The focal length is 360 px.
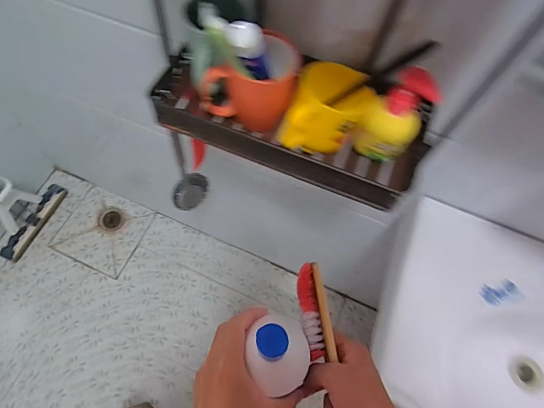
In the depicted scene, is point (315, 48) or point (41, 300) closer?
point (315, 48)

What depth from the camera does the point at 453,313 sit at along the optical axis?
0.621 metres

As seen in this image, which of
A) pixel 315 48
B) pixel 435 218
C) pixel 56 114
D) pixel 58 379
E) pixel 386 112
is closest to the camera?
pixel 386 112

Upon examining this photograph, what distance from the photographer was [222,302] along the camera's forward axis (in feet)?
4.306

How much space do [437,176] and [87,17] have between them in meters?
1.254

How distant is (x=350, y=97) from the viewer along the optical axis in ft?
1.400

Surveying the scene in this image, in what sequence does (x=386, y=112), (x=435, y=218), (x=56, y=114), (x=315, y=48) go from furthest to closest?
(x=56, y=114) > (x=435, y=218) > (x=315, y=48) > (x=386, y=112)

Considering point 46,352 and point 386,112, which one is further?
point 46,352

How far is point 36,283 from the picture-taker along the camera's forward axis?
4.180 ft

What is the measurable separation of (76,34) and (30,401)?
49.83 inches

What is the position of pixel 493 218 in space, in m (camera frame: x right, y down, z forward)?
(0.387, 0.025, 0.659)

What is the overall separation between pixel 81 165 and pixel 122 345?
742 millimetres

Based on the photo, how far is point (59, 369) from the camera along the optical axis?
116.1 centimetres

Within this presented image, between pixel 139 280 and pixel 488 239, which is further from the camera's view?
pixel 139 280

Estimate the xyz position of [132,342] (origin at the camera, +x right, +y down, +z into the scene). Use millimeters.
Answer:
(-489, 483, 1211)

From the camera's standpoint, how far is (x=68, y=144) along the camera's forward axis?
137.6cm

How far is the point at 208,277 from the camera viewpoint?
1.351 m

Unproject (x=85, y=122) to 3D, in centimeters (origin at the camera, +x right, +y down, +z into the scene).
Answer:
(-74.9, -32.6, 138.1)

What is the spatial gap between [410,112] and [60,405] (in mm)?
1344

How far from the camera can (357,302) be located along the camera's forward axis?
1.327 metres

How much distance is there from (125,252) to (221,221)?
397mm

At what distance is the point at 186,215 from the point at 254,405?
3.832 feet

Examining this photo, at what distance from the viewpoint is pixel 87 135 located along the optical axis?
4.590 ft
